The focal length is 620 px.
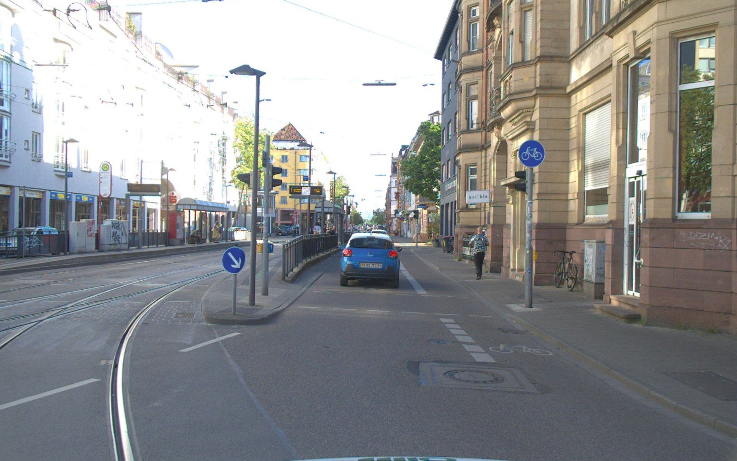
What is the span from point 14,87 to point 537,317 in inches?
1322

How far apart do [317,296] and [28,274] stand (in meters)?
11.0

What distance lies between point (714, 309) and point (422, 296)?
637cm

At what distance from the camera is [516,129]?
20161 millimetres

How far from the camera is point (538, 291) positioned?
1548 centimetres

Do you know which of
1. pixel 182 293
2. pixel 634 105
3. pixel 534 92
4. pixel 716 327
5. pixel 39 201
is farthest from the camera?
pixel 39 201

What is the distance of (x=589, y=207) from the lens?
17431 mm

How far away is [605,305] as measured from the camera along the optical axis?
38.8 feet

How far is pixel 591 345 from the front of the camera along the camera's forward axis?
8249 mm

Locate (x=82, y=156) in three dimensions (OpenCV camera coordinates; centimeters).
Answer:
(-1980, -453, 4201)

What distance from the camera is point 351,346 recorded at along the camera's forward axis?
7229 millimetres

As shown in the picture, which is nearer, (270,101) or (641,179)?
(641,179)

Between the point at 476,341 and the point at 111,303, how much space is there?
267 inches

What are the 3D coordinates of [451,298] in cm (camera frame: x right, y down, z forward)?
(177, 157, 1432)

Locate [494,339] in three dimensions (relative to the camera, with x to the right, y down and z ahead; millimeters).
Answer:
(1609, 1447, 8338)

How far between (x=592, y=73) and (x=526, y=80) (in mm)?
2891

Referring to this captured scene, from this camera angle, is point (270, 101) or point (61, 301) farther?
point (270, 101)

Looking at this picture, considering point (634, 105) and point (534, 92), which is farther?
point (534, 92)

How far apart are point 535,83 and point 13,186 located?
2907cm

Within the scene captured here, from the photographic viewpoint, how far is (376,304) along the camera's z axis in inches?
482

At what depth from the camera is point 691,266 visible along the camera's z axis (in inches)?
401

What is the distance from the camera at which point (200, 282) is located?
1650cm

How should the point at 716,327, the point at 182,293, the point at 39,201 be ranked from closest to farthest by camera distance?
1. the point at 716,327
2. the point at 182,293
3. the point at 39,201
